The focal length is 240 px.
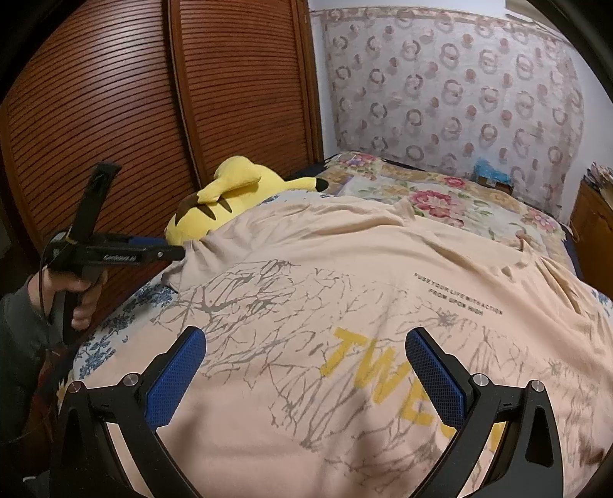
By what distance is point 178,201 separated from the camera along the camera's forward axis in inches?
32.81

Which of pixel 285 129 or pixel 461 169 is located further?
pixel 461 169

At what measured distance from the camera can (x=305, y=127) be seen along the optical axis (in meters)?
1.219

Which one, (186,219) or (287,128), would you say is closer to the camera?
(186,219)

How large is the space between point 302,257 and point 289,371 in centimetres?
14.5

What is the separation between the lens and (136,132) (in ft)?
1.942

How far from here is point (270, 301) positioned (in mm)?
237

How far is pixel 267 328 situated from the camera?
0.697 ft

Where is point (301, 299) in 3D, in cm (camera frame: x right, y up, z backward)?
(-0.5, -5.1, -23.7)

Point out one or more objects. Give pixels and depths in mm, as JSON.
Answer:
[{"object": "peach T-shirt", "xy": [346, 291], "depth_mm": 238}]

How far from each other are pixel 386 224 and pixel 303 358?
223 millimetres

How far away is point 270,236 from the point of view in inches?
13.10

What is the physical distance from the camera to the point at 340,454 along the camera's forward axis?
0.116 meters

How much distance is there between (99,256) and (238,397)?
0.675 ft

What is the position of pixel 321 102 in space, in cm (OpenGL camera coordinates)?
(13.6, 134.6, -189.6)

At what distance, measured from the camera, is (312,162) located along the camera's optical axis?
4.478 ft

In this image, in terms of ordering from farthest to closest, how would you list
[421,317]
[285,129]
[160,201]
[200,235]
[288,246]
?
[285,129]
[160,201]
[200,235]
[288,246]
[421,317]

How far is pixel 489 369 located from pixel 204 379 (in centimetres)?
25.0
